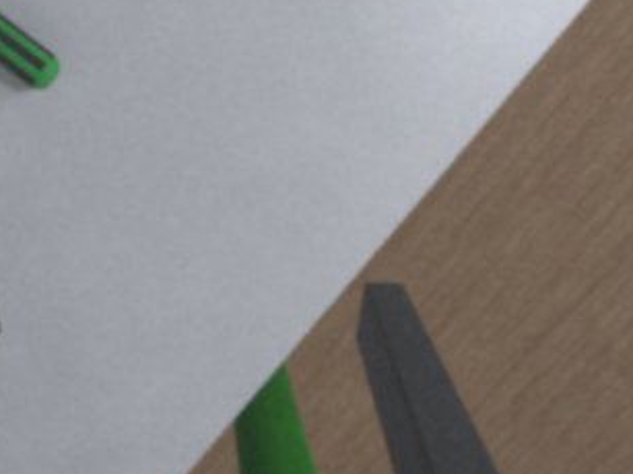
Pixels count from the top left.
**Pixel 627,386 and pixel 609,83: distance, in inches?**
30.5

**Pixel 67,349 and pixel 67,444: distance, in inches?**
2.6

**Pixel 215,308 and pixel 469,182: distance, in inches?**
42.6

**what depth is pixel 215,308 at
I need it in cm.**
32.9

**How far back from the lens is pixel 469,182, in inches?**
52.4

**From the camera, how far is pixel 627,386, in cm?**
161.5

